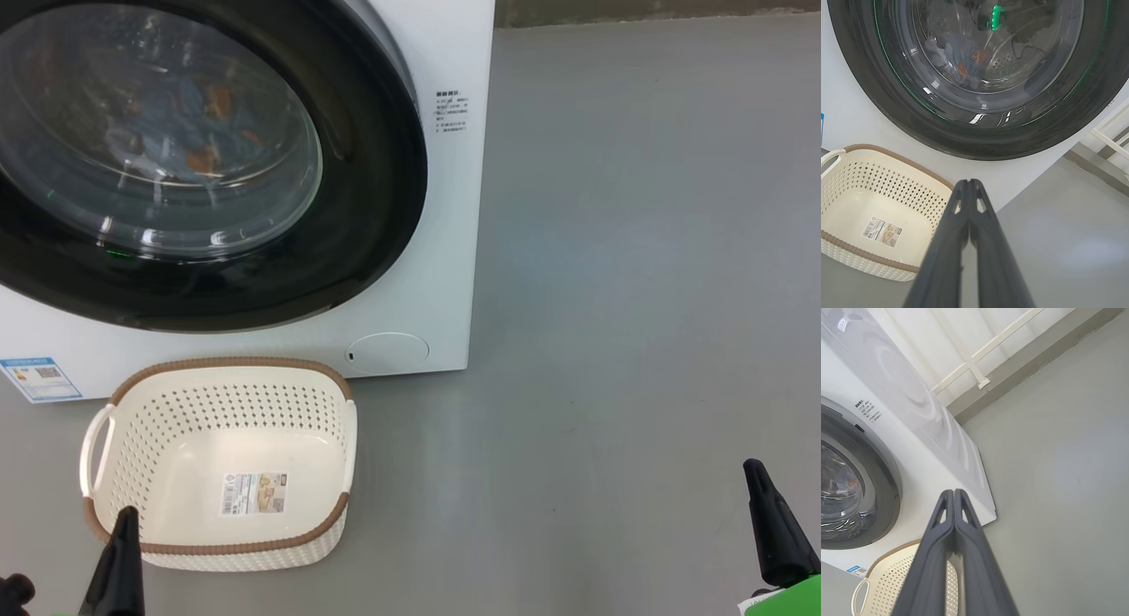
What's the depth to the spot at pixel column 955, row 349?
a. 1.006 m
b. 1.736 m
a. 1.006 m
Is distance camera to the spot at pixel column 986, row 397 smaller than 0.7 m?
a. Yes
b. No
b. No
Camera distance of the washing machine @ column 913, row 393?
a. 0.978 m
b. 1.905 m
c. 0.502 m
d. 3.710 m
c. 0.502 m
